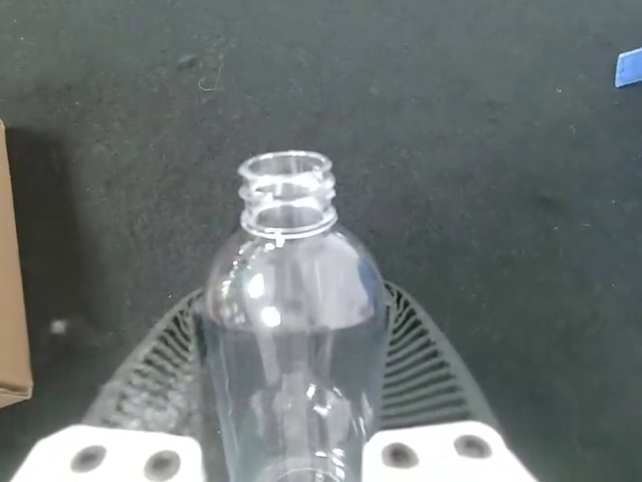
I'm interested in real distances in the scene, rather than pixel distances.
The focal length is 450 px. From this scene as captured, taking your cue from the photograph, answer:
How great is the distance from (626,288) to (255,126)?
7.85 inches

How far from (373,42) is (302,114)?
0.07 m

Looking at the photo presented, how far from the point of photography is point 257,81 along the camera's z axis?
260mm

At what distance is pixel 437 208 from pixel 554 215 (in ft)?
0.19

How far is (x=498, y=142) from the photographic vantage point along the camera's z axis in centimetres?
24.3

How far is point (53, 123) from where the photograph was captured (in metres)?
0.25

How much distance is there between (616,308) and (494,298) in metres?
0.06

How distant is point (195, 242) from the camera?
0.728 ft

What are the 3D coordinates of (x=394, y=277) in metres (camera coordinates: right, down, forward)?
(0.038, 0.019, 0.214)

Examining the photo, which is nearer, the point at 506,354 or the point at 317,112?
the point at 506,354

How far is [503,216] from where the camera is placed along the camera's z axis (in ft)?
0.74

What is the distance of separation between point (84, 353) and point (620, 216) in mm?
262

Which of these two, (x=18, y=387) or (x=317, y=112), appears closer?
(x=18, y=387)

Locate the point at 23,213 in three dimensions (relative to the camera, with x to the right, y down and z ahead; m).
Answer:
(-0.147, -0.012, 0.231)

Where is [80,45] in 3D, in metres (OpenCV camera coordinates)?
(-0.140, -0.114, 0.274)

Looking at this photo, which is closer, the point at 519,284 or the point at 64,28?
the point at 519,284

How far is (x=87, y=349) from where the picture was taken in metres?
0.20

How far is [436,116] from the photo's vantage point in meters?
0.25

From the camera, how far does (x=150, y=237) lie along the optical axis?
0.733 ft

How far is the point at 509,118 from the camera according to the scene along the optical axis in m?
0.25

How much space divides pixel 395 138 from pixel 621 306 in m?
0.13
